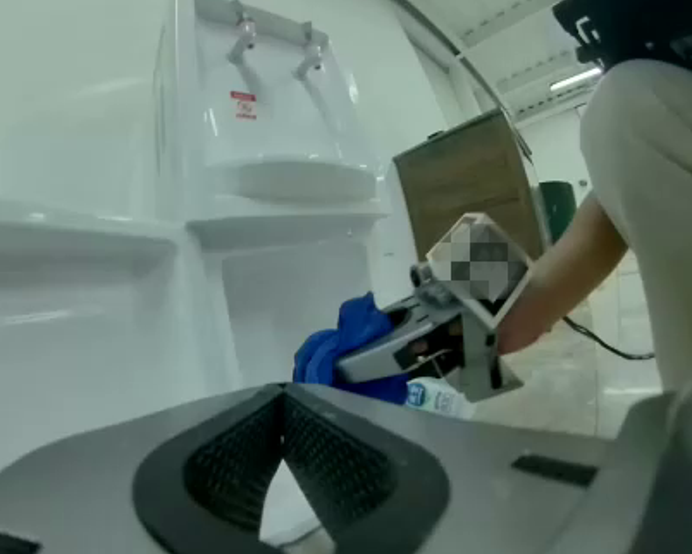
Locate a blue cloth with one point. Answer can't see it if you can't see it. (343, 336)
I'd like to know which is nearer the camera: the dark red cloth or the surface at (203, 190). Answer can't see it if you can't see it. can't see it
